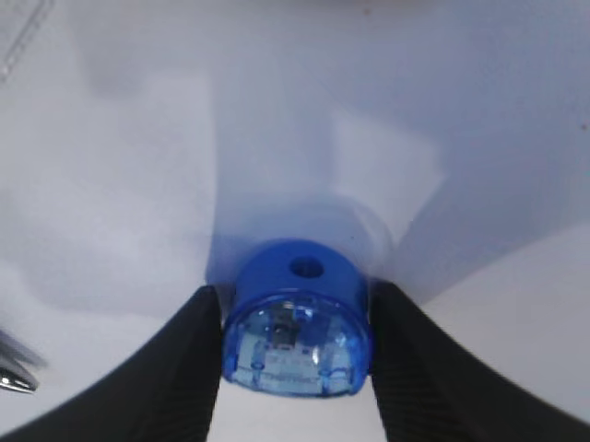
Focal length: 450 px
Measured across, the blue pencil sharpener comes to 33mm.
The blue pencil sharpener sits 102mm from the camera.
